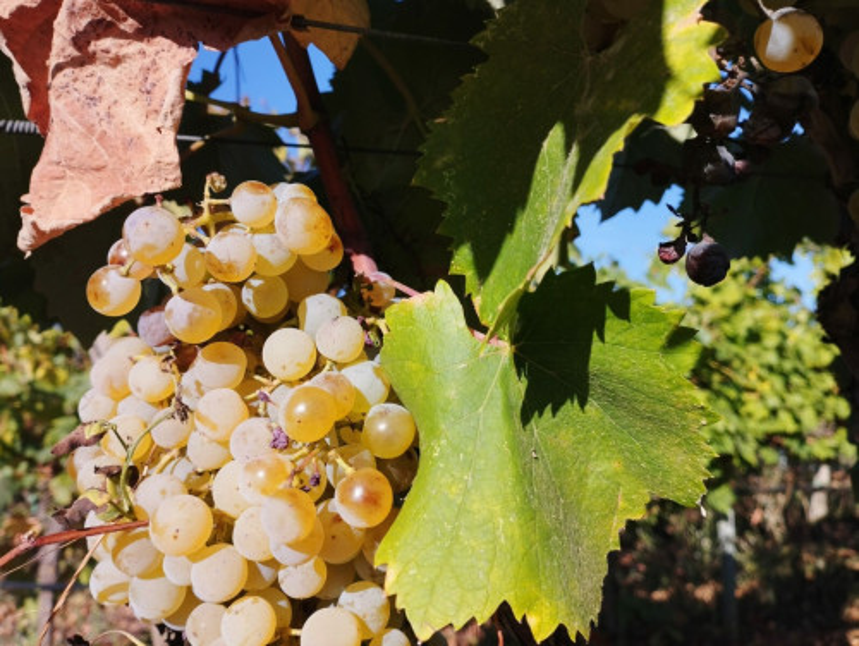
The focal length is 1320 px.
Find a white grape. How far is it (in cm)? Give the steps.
Pixel: (153, 236)
Edge pixels: (126, 219), (179, 251)
Size in pixels = sqrt((179 - 126)^2 + (251 - 219)^2) = 62 px
Physical size: about 1.5 cm
Depth = focal length * physical size / size in pixels = 1320 * 1.5 / 62 = 31.9 cm
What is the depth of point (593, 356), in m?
0.326
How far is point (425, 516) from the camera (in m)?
0.320
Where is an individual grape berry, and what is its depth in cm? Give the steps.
Pixel: (789, 40)
Edge pixels: (758, 55), (818, 24)
Size in pixels = sqrt((818 - 758)^2 + (55 - 24)^2) = 68 px
Physical size: about 1.7 cm
Depth = focal length * physical size / size in pixels = 1320 * 1.7 / 68 = 33.0 cm
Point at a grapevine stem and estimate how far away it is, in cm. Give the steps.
Pixel: (325, 152)
Edge pixels: (284, 33), (366, 274)
Size in pixels = sqrt((366 - 284)^2 + (274 - 33)^2) = 255 px
Physical size: about 7.3 cm
Depth = focal length * physical size / size in pixels = 1320 * 7.3 / 255 = 37.8 cm
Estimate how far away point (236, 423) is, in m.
0.334
